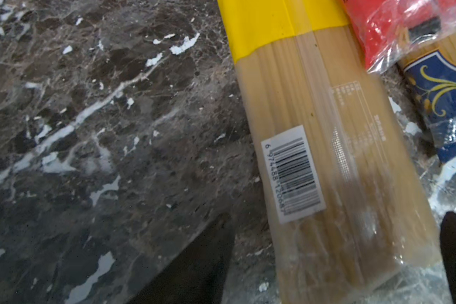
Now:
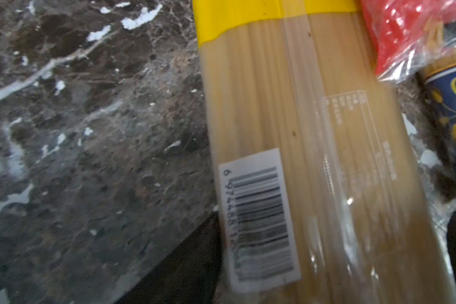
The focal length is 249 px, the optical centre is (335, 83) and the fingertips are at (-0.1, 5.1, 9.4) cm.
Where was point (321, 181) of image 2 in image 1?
[333, 144]
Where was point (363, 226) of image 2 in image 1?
[365, 172]
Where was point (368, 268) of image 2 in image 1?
[370, 198]
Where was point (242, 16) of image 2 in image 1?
[267, 37]
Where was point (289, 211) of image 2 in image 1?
[314, 165]
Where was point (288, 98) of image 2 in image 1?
[305, 90]
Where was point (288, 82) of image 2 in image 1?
[304, 80]
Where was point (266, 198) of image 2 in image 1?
[297, 158]
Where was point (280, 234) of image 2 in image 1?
[309, 181]
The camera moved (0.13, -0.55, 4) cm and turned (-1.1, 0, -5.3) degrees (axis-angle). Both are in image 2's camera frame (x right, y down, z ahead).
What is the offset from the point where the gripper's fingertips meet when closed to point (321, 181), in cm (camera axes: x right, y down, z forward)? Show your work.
In image 1: (333, 144)
Lens distortion: small
With the camera's turn undone = (333, 144) rotated by (1.1, 0, 5.3) degrees = (328, 139)
Parallax in y = 139 − 181 = -42 px
Pixels from centre = 139 − 83 = 56 px
Depth = (focal length × move down − pixels from centre × move ahead) ÷ parallax = (249 × (-0.55) − 56 × 4) ÷ (-42) = (-136.95 − 224) ÷ (-42) = -360.95 ÷ (-42) = 8.6 cm
Right of the camera ≈ -0.5 cm
Down from the camera ≈ 3.2 cm
From the fingertips = (right, down, depth) − fingertips = (-0.5, 3.2, 8.6) − (-0.1, 5.1, 9.4) = (-0.4, -1.9, -0.8) cm
Between the fingers? no
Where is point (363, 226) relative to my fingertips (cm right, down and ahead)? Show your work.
In image 1: (365, 172)
Lens distortion: small
With the camera's turn undone = (365, 172) rotated by (1.1, 0, 5.3) degrees = (357, 169)
Parallax in y = 169 − 226 = -57 px
Pixels from centre = 169 − 83 = 86 px
Depth = (focal length × move down − pixels from centre × move ahead) ÷ parallax = (249 × (-0.55) − 86 × 4) ÷ (-57) = (-136.95 − 344) ÷ (-57) = -480.95 ÷ (-57) = 8.4 cm
Right of the camera ≈ 1.0 cm
Down from the camera ≈ 4.6 cm
From the fingertips = (right, down, depth) − fingertips = (1.0, 4.6, 8.4) − (-0.1, 5.1, 9.4) = (1.1, -0.5, -1.0) cm
Between the fingers? yes
